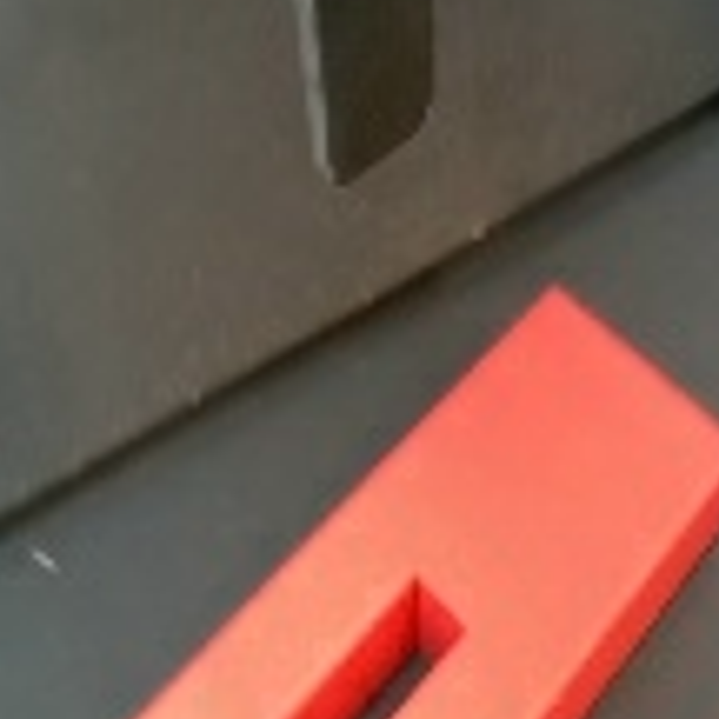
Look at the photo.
The depth of the spot at pixel [715, 349] is 296 millimetres.
In this image, the depth of the spot at pixel [542, 542] is roughly 237 millimetres.
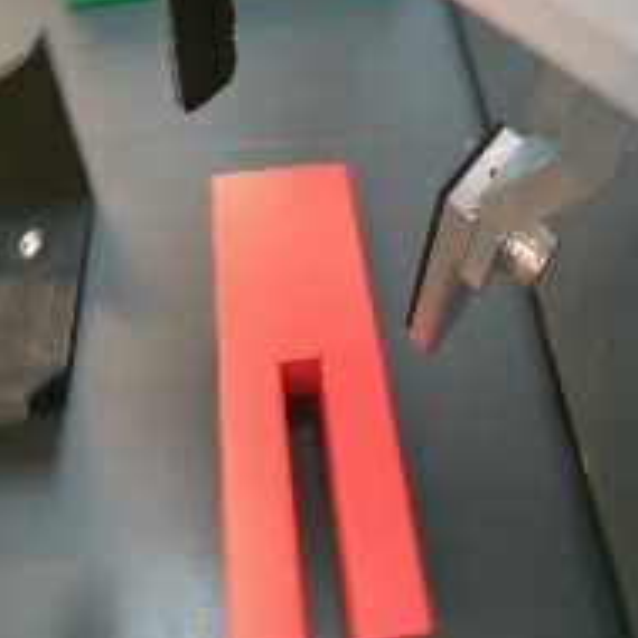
The depth of the spot at pixel [562, 488] is 213 millimetres.
In this image, the depth of the spot at pixel [303, 92] is roughly 297 millimetres.
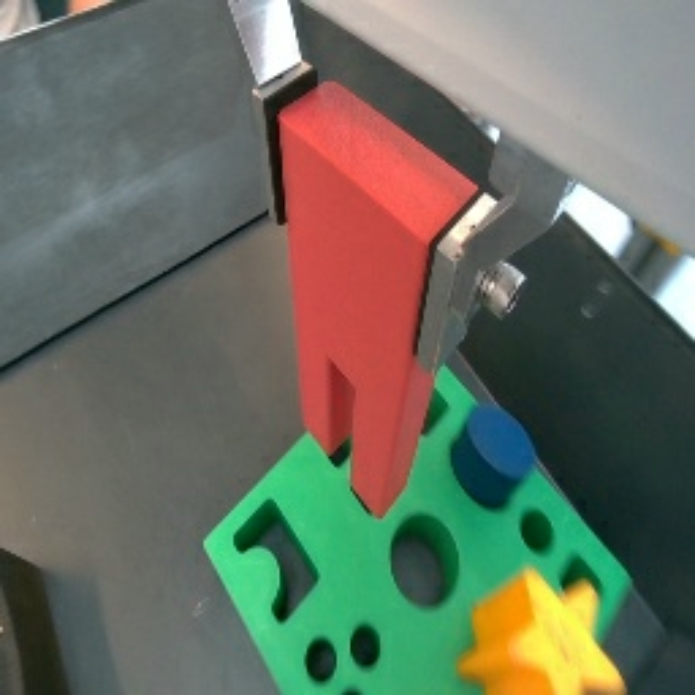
The depth of the spot at pixel [506, 405] is 424 millimetres.
In this image, the depth of the spot at pixel [153, 289] is roughly 476 millimetres.
